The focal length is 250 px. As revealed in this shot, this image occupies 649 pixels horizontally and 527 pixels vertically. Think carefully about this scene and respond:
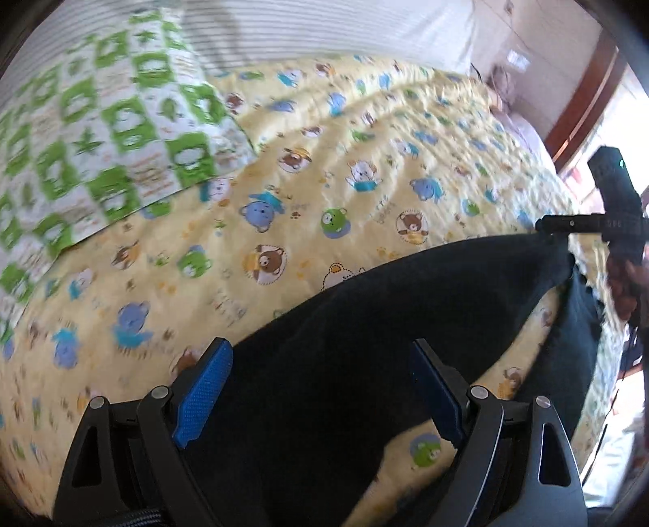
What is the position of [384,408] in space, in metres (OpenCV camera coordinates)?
(0.038, 0.078, 0.126)

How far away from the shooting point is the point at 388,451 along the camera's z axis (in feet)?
0.427

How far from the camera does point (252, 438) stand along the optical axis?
114 mm

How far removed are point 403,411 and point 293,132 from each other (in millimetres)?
253

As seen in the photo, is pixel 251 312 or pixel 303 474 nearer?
pixel 303 474

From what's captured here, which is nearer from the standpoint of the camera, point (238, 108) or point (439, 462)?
point (439, 462)

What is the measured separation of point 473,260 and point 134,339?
24.4 cm

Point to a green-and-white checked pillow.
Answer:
(89, 142)

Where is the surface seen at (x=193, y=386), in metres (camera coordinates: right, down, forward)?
(-0.044, 0.040, 0.073)

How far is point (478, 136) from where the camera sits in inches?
11.85

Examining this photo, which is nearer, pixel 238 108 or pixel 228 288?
pixel 228 288

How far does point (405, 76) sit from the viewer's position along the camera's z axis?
12.55 inches

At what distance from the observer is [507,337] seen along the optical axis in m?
0.141

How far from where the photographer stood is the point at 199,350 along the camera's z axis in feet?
0.447

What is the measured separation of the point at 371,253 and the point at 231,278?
0.101 metres

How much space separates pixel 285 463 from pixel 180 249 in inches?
6.26

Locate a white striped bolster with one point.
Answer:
(324, 28)

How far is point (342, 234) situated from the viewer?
18.6cm

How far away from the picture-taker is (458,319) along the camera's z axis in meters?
0.142

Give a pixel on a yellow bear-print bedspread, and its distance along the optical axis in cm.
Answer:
(324, 170), 20.3 cm
